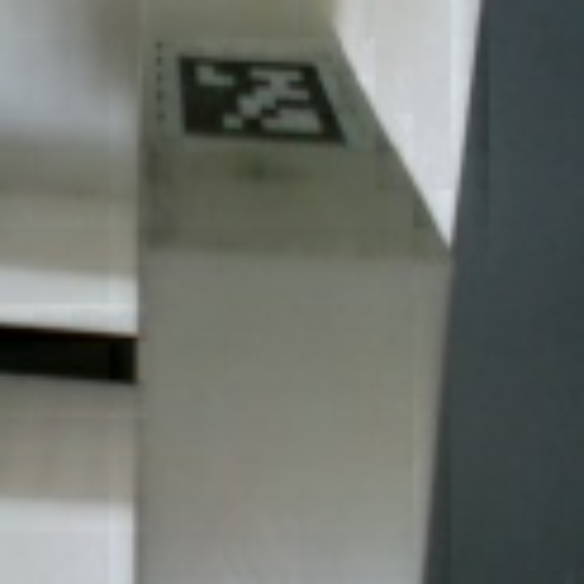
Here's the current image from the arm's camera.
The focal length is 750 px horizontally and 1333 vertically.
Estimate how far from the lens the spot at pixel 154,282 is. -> About 6.8 centimeters.
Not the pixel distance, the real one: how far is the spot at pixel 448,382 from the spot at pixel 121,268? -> About 8.5 centimeters.
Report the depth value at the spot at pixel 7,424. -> About 15.5 centimeters.
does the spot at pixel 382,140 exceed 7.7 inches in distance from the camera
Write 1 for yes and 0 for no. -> 0
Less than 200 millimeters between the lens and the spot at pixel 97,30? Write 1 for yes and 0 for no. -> 1
